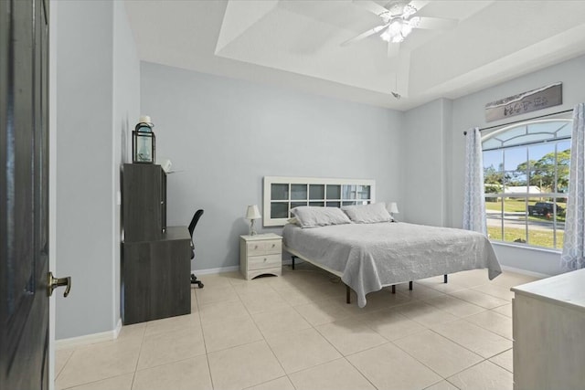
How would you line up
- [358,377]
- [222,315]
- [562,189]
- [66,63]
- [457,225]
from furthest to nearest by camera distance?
[457,225] → [562,189] → [222,315] → [66,63] → [358,377]

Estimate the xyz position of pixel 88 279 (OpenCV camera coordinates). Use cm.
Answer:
(-159, 65, 207)

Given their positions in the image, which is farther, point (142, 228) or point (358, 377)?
point (142, 228)

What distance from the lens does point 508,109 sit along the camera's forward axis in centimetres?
403

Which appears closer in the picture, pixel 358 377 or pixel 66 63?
pixel 358 377

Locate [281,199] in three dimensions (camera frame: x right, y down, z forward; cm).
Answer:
(-17, 7, 433)

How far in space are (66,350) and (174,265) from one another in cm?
92

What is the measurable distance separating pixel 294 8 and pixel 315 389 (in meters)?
3.65

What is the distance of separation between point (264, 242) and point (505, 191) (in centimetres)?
389

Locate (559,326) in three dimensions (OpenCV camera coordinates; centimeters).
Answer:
(106, 52, 106)

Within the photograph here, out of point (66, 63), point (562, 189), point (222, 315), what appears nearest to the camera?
point (66, 63)

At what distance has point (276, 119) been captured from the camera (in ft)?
14.1

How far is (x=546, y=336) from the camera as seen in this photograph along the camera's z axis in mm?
1096

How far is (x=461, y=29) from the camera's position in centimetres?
342

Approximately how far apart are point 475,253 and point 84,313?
12.4 feet

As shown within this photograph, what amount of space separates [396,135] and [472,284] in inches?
124

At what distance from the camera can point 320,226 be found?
385 centimetres

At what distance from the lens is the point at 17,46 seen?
0.42 meters

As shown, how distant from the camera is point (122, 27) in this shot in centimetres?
245

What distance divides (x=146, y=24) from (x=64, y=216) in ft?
6.87

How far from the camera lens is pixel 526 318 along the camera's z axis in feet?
3.78

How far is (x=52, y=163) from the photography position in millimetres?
817

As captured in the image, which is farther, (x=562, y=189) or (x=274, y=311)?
(x=562, y=189)
